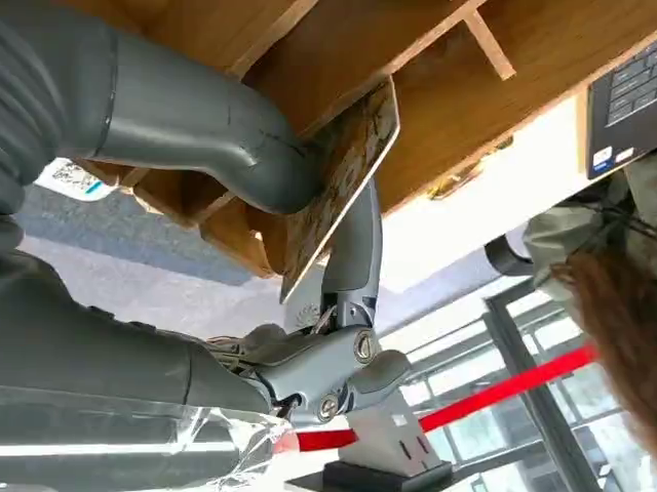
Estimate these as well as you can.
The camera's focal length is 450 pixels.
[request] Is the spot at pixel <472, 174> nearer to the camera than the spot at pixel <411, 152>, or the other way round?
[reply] The spot at pixel <411, 152>, it seems.
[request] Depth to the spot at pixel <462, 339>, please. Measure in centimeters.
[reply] Depth: 366.0 centimetres.
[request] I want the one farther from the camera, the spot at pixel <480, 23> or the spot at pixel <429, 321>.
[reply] The spot at pixel <429, 321> is further.
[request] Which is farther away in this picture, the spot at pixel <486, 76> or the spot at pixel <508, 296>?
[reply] The spot at pixel <508, 296> is further.
